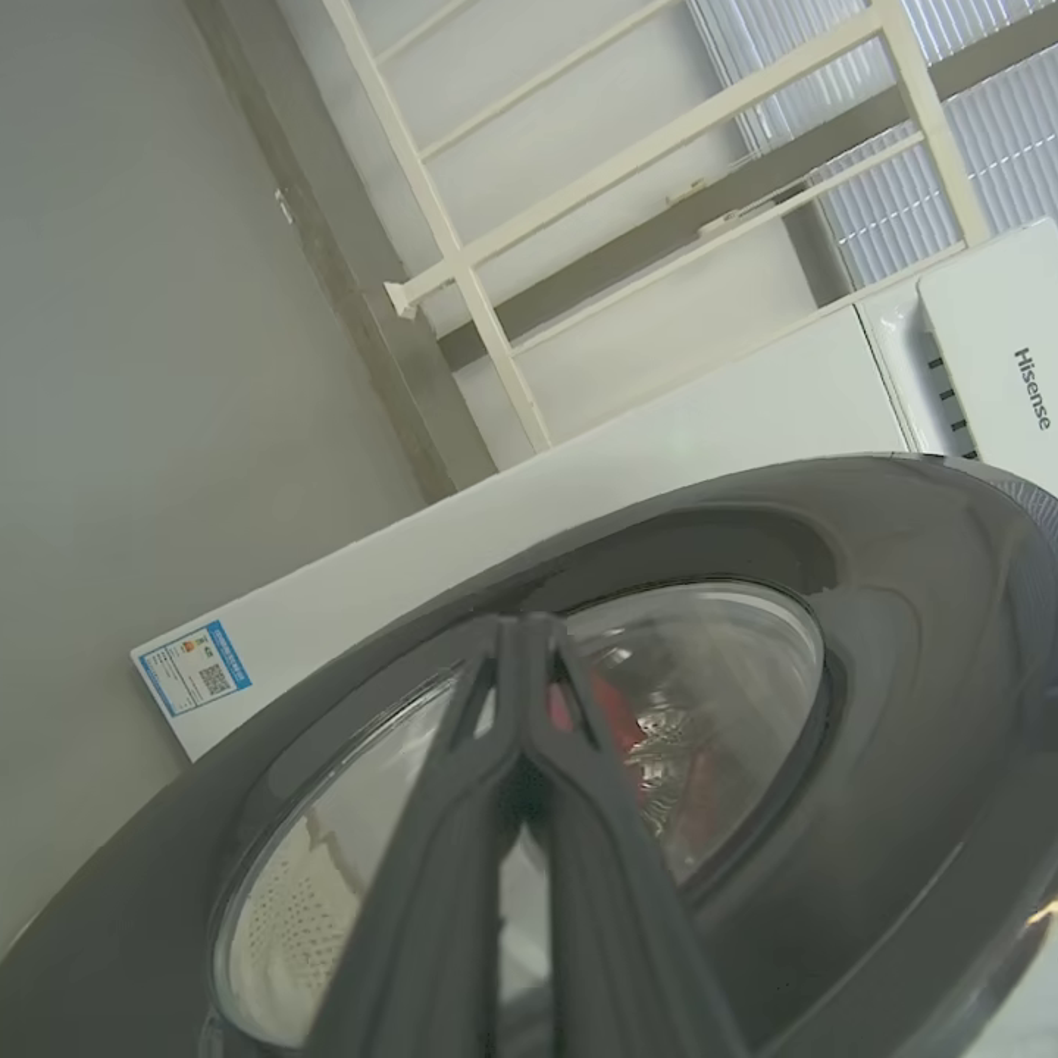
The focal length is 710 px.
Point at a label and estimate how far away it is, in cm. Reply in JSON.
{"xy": [194, 666], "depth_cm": 62.7}
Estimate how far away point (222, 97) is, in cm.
114.3
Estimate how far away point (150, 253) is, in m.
0.87
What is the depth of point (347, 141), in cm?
120.4
